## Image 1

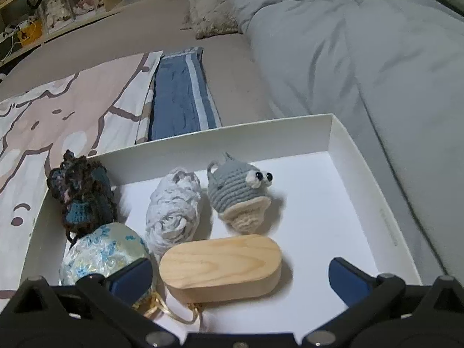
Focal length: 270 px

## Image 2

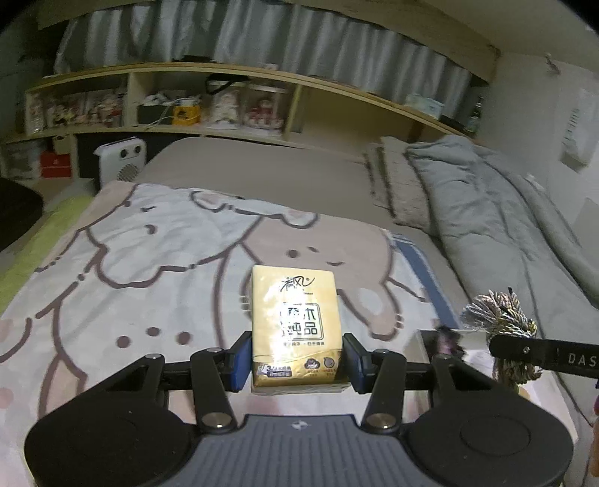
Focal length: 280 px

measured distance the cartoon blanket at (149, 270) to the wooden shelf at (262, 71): 87.8 centimetres
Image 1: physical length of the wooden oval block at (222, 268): 8.8 centimetres
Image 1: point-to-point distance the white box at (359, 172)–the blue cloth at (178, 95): 29.6 centimetres
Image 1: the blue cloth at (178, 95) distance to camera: 39.9 centimetres
